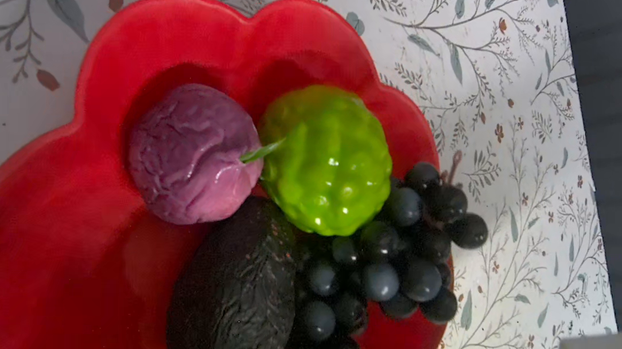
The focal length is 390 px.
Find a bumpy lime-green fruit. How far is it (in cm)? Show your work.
Location: (329, 167)
Edges: (264, 162), (390, 158)
Size in the image = √((390 - 264)² + (162 - 158)²) = 126 px
Actual size ≈ 5.6 cm
Depth = focal length · actual size / size in the image = 390 · 5.6 / 126 = 17.3 cm
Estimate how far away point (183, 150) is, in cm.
15.4
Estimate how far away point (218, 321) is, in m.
0.163
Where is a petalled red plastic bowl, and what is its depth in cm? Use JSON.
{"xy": [69, 262], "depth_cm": 15.8}
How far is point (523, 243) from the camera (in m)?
0.406
